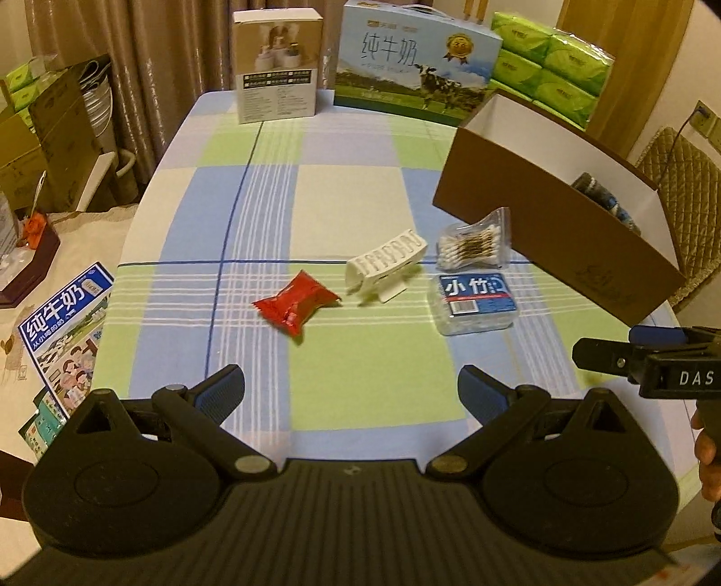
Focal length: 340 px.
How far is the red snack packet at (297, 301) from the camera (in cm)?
30.3
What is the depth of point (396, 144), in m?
0.51
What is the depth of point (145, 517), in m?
0.04
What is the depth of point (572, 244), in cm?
33.7
